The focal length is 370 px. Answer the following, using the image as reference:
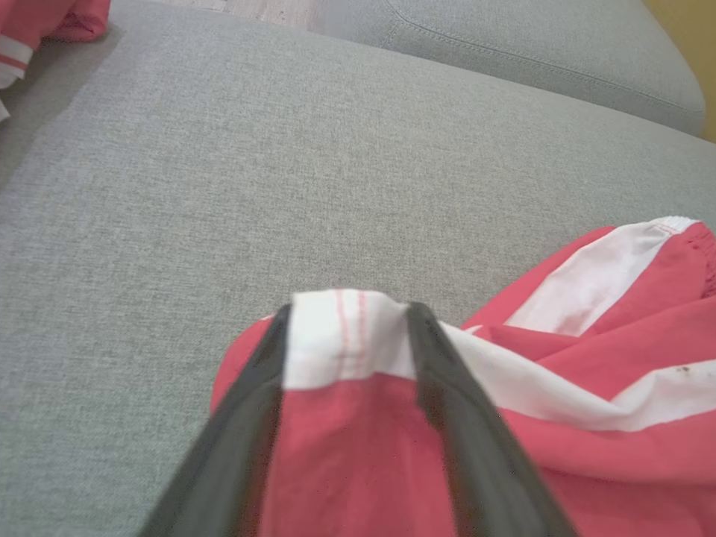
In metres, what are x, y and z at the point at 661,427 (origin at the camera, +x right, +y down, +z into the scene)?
(0.123, 0.064, 0.141)

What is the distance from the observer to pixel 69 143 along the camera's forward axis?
0.176m

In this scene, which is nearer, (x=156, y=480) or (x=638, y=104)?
(x=156, y=480)

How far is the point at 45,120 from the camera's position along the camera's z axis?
18.0cm

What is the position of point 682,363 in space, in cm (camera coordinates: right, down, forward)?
(14.4, 4.2, 15.6)

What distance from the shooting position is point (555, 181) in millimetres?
247

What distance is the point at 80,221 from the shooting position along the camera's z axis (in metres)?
0.156

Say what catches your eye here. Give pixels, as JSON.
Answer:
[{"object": "white hem", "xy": [338, 350]}]

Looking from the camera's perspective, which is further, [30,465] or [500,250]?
[500,250]

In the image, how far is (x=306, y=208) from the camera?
0.186m

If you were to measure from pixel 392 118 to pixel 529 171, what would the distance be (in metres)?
0.097

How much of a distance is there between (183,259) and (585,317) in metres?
0.190

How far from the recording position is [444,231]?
0.199 metres

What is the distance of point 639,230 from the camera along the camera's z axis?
0.642 ft

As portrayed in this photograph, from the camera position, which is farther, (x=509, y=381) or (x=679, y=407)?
(x=679, y=407)

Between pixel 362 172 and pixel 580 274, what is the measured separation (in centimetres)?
12.8

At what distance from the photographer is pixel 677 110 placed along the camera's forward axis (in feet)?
1.694

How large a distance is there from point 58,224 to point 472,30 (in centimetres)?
47.1
